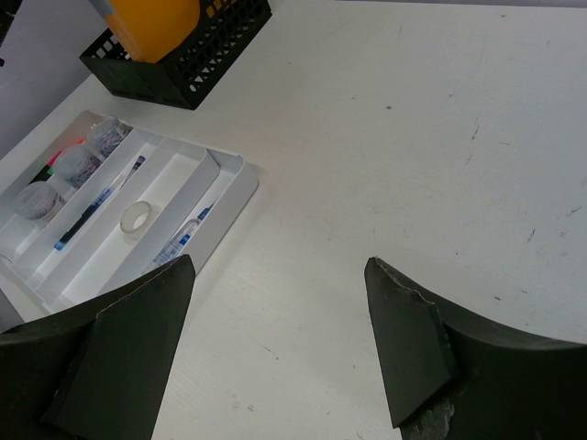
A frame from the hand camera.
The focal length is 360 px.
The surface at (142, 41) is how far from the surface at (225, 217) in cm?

approx. 31.9 centimetres

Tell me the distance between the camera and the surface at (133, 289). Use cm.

approx. 10.3 centimetres

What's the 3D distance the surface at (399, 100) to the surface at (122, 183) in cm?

approx. 42.1 centimetres

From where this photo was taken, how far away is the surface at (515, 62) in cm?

approx. 42.7 centimetres

